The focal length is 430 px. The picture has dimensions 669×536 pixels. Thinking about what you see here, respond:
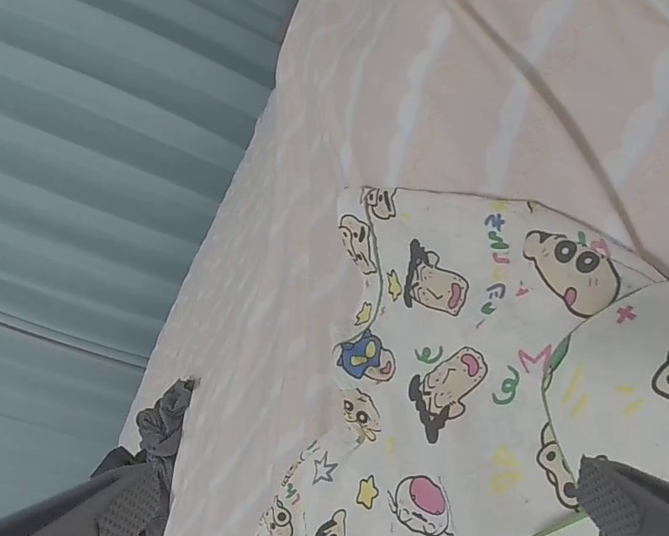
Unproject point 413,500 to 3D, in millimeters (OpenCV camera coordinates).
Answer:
(48, 144, 249)

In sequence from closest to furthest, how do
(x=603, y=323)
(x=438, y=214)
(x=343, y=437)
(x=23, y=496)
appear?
(x=603, y=323) < (x=438, y=214) < (x=343, y=437) < (x=23, y=496)

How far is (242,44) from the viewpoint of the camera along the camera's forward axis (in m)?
1.34

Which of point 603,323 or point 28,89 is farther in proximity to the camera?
point 28,89

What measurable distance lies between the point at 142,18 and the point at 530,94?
142.2 centimetres

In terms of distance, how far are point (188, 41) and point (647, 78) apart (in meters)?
1.44

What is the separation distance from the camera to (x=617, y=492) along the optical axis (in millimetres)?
68

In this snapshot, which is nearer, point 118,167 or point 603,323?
point 603,323

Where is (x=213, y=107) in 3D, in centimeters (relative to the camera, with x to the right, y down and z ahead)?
(-41.0, -53.7, 138.9)

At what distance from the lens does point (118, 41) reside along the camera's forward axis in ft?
3.94

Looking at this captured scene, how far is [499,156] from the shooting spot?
8.64 inches

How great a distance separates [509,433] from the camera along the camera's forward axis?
0.671 feet

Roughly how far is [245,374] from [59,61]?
1.24 m

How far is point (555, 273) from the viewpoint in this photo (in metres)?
0.18

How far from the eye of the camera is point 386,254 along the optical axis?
312mm

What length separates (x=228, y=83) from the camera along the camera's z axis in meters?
1.37

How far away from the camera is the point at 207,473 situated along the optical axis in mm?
609

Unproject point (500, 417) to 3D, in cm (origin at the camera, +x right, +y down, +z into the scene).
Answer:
(8.6, 7.9, 21.2)

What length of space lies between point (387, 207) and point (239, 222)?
0.69 meters

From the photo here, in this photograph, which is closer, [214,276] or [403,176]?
[403,176]

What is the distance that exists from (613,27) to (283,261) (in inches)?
18.25

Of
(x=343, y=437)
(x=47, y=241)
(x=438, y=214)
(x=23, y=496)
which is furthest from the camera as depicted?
(x=23, y=496)

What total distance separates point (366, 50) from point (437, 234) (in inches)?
6.67
